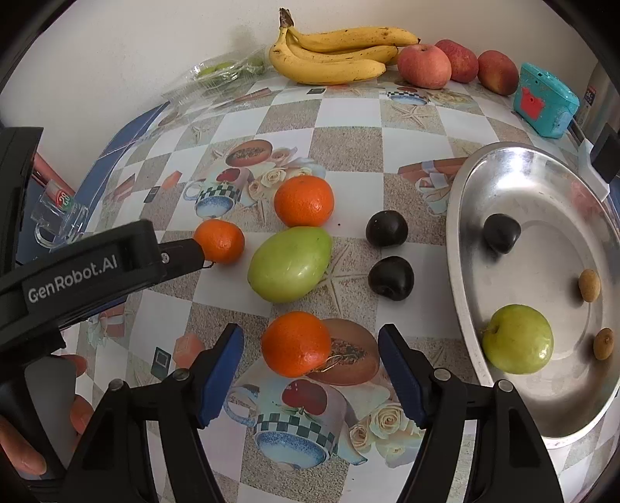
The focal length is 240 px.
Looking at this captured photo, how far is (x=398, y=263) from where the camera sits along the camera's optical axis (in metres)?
0.126

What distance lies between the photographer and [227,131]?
247 millimetres

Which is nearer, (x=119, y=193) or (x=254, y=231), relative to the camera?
(x=254, y=231)

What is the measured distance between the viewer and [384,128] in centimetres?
19.3

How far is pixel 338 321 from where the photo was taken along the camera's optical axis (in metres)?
0.140

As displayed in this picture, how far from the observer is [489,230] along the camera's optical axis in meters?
0.126

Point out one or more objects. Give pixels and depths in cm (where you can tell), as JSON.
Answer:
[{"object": "green mango", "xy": [290, 263], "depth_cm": 12.5}, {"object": "metal tray", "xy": [462, 248], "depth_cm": 11.5}, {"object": "green apple", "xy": [518, 337]}]

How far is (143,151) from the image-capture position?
290mm

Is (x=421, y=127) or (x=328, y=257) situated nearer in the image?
(x=328, y=257)

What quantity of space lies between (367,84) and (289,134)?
0.142 metres

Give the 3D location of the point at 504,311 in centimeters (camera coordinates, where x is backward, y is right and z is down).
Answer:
(-9.5, 10.6, 2.5)

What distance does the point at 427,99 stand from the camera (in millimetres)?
205

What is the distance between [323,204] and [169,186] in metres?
0.202

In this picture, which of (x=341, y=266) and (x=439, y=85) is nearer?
(x=341, y=266)

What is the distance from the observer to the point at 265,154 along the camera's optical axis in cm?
21.2

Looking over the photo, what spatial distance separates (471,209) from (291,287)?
13.1 centimetres

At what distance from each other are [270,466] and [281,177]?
0.220 meters

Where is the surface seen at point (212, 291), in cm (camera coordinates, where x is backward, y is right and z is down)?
(-16.6, -7.1, 1.9)
